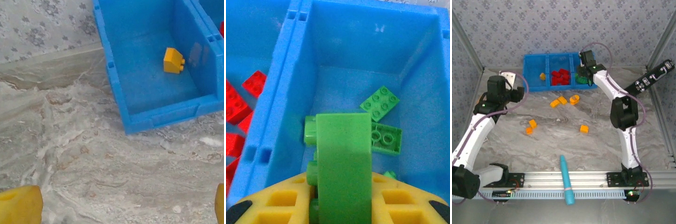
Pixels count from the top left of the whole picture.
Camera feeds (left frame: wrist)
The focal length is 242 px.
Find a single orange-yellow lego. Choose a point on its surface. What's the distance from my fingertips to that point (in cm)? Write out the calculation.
Where the fingertips would meet: at (127, 198), depth: about 9.3 cm
Single orange-yellow lego: at (173, 60), depth: about 42.6 cm
Forward = object depth - fingertip depth = 42.6 - 9.3 = 33.3 cm
Right of the fingertips: about 8.6 cm
Down from the fingertips: about -11.9 cm
Distance = sqrt(forward^2 + right^2 + down^2) = sqrt(33.3^2 + 8.6^2 + (-11.9)^2) = 36.4 cm
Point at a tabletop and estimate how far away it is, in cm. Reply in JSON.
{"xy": [78, 162], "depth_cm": 38.3}
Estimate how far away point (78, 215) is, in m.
0.34
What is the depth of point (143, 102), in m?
0.42
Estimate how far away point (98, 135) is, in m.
0.40
